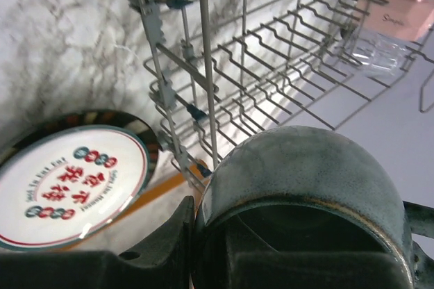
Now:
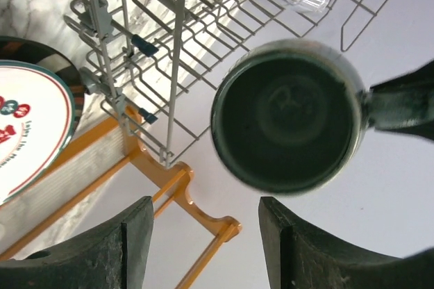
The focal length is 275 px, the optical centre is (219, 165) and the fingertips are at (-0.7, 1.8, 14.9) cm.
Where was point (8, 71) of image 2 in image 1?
[103, 133]
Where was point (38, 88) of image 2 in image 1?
[123, 146]
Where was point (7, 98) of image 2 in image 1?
[101, 153]
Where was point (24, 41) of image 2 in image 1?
[117, 112]
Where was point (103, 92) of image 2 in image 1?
[171, 149]
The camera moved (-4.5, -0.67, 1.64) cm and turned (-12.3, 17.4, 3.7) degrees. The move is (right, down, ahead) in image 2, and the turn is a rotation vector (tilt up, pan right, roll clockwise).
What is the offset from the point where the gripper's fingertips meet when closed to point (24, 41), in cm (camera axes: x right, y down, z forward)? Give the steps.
Match in image 1: (117, 112)
Lens distortion: small
Without the rotation = (117, 112) rotated by (12.3, -17.4, -3.7) degrees = (-14, 41)
Shift in x = -14 − 24 = -38 px
Pixels from centre = -14 − 219 = -233 px
Depth = (focal length × move right − pixels from centre × move ahead) / shift = (275 × (-4.5) − (-233) × 1.64) / (-38) = (-1237.5 − (-382.12)) / (-38) = -855.38 / (-38) = 22.5 cm
Right of the camera ≈ -16.2 cm
Down from the camera ≈ -10.4 cm
From the fingertips = (right, down, depth) − fingertips = (-16.2, -10.4, 22.5) − (-0.7, 1.8, 14.9) = (-15.5, -12.2, 7.6) cm
Would closing now pinch that exact spot? no
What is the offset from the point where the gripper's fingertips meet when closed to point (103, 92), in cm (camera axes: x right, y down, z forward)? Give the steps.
Match in image 1: (171, 149)
Lens distortion: small
Without the rotation = (171, 149) rotated by (12.3, -17.4, -3.7) degrees = (70, 89)
Shift in x = 70 − 103 = -33 px
Pixels from centre = 70 − 219 = -149 px
Depth = (focal length × move right − pixels from centre × move ahead) / shift = (275 × (-4.5) − (-149) × 1.64) / (-33) = (-1237.5 − (-244.36)) / (-33) = -993.14 / (-33) = 30.1 cm
Right of the camera ≈ -12.8 cm
Down from the camera ≈ -8.2 cm
From the fingertips = (right, down, depth) − fingertips = (-12.8, -8.2, 30.1) − (-0.7, 1.8, 14.9) = (-12.1, -10.0, 15.2) cm
Would closing now pinch that exact spot? no
